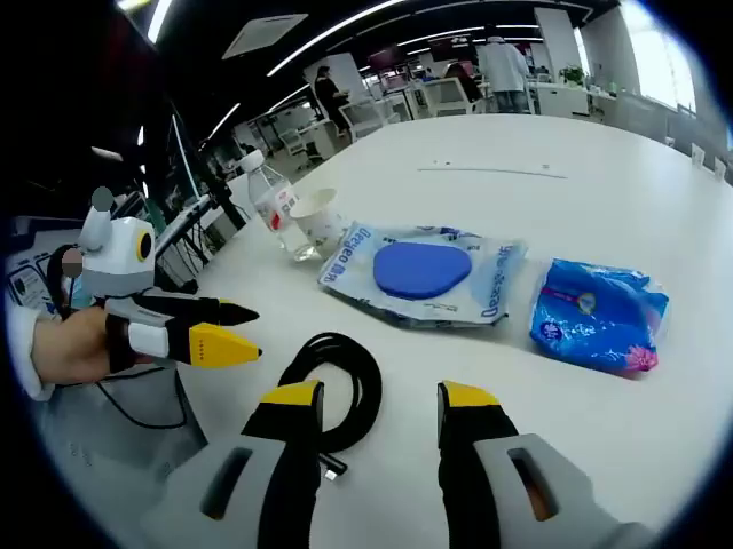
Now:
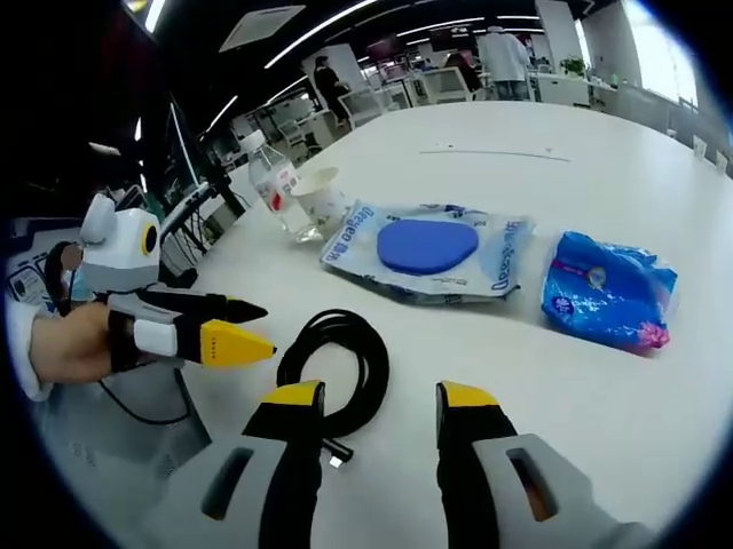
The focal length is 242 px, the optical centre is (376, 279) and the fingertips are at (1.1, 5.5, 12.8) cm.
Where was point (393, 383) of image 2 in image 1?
[386, 401]
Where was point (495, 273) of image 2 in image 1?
[485, 300]
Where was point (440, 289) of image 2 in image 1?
[431, 315]
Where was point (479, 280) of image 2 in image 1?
[469, 307]
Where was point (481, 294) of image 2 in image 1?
[471, 321]
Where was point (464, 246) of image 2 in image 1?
[457, 271]
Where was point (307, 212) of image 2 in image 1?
[305, 233]
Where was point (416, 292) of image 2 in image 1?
[408, 317]
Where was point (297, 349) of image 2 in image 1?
[295, 368]
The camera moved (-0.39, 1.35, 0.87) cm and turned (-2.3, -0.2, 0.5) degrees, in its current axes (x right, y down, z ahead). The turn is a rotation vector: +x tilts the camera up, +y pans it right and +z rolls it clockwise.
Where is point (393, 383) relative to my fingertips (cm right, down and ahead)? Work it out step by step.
In image 1: (386, 401)
Lens distortion: small
With the camera's turn undone = (386, 401) rotated by (2.3, 0.2, -0.5) degrees = (388, 389)
Disparity in y = 389 - 383 = 6 px, too small to triangulate
Depth ≈ 16.5 cm
Right of the camera ≈ 1.2 cm
Down from the camera ≈ 7.6 cm
Offset = (right, down, depth) - fingertips = (1.2, 7.6, 16.5) - (1.1, 5.5, 12.8) = (0.1, 2.1, 3.7) cm
Would closing now pinch that exact spot? no
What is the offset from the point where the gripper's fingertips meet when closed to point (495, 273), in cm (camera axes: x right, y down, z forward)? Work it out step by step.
In image 1: (485, 300)
Lens distortion: too large to triangulate
Depth ≈ 17.9 cm
Right of the camera ≈ 9.6 cm
Down from the camera ≈ -0.4 cm
Offset = (right, down, depth) - fingertips = (9.6, -0.4, 17.9) - (1.1, 5.5, 12.8) = (8.5, -5.9, 5.1) cm
Would closing now pinch that exact spot? no
